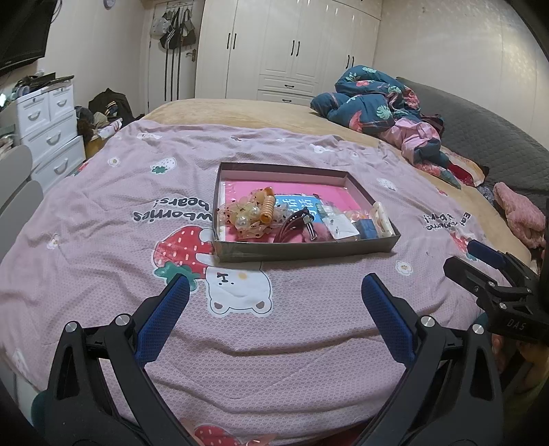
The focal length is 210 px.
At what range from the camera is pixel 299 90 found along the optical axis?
241.1 cm

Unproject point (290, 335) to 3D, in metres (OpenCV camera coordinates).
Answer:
(0.017, 0.123, 0.199)

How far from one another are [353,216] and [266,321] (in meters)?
0.257

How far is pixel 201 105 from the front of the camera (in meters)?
1.167

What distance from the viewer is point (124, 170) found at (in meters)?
0.385

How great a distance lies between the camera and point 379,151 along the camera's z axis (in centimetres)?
79.8

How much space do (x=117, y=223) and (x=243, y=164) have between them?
0.273 meters

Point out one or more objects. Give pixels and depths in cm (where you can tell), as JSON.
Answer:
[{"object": "shallow brown box", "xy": [302, 252], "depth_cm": 28.2}, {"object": "pale beaded scrunchie", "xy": [245, 216], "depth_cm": 29.5}, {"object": "pink strawberry-print quilt", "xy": [120, 274], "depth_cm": 20.7}, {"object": "orange coil hair tie", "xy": [268, 209]}]

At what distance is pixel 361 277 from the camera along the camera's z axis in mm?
281

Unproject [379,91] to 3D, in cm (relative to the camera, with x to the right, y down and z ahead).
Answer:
(70.0, -85.0, 109.1)

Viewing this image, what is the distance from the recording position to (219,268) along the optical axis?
25.8 centimetres

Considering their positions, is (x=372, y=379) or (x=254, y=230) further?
(x=254, y=230)

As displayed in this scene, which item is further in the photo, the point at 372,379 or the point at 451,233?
the point at 451,233

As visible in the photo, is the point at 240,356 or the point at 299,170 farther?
the point at 299,170

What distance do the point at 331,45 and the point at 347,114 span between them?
1.852 m

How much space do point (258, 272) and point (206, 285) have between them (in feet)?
0.227

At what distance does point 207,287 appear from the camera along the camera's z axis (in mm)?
229

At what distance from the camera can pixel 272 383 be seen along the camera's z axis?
0.155 metres
